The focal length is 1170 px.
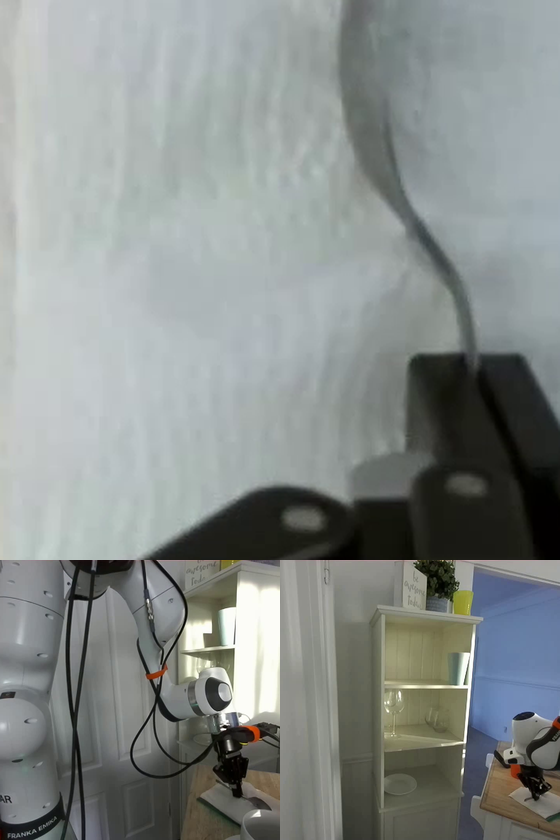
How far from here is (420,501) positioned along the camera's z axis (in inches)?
4.90

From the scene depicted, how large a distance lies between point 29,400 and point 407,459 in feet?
0.20

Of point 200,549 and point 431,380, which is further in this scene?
point 431,380

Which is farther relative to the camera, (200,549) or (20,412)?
(20,412)

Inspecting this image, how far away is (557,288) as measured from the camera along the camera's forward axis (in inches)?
6.95

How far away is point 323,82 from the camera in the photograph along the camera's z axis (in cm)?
17.5

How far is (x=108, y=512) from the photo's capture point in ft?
0.57

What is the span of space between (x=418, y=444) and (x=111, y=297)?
0.05m

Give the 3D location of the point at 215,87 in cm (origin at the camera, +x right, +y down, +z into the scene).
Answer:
(-0.9, -2.8, 17.3)

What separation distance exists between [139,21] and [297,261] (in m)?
0.04

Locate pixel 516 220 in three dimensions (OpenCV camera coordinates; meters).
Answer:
(0.035, -0.009, 0.177)

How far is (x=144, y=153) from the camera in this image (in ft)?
0.57

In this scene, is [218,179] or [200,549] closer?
[200,549]

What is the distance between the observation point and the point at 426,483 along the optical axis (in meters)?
0.13

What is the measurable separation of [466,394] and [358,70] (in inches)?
2.10

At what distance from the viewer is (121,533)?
17.3 centimetres

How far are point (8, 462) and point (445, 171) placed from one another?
0.08 m

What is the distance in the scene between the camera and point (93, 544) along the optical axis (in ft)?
0.57

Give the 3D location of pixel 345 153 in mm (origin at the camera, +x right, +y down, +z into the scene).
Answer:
(10, -19, 175)

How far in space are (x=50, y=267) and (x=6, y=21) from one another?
0.04 m

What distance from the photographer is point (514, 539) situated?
0.378 ft
